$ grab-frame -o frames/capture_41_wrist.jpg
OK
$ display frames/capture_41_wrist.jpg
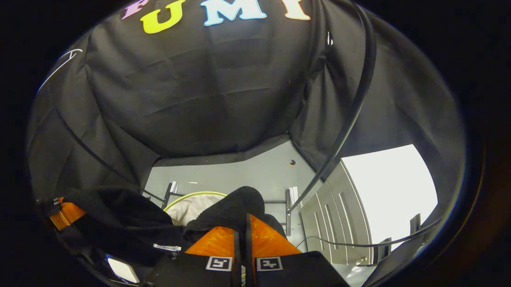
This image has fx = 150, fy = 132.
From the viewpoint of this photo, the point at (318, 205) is 47.3cm away.
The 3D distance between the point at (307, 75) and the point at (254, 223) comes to 94.7cm.
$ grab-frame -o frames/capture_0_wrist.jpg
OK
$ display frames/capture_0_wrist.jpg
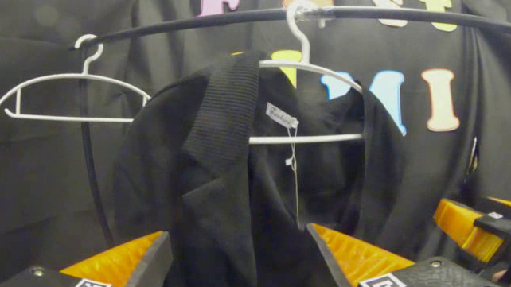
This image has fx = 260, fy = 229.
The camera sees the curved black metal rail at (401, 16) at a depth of 25.0cm.
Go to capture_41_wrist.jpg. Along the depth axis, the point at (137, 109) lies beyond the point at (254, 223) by 55.6cm.
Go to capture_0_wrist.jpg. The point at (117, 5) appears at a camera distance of 96.6cm.
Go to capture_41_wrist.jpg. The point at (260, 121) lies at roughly 95.0cm from the camera.
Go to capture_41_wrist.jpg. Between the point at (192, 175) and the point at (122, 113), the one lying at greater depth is the point at (192, 175).
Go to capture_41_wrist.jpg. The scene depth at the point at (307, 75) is 79.1cm.
